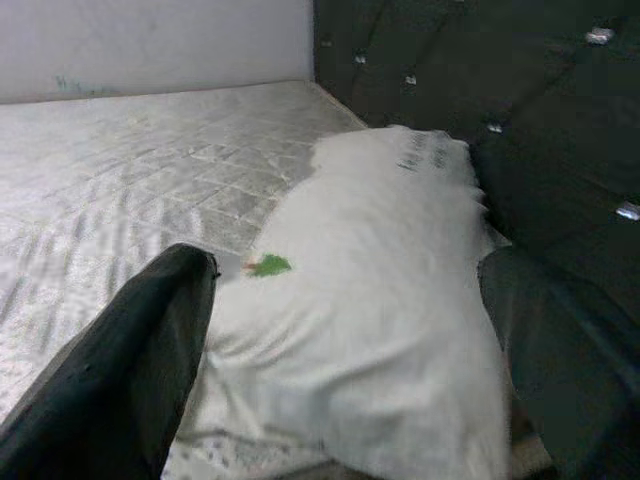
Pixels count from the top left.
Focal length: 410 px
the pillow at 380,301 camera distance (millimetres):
397
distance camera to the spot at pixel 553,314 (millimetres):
75
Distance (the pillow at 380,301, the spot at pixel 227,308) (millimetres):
160
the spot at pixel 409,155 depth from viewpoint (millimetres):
616
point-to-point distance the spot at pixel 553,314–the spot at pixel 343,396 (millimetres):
327
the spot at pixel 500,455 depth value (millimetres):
360
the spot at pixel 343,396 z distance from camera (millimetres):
373
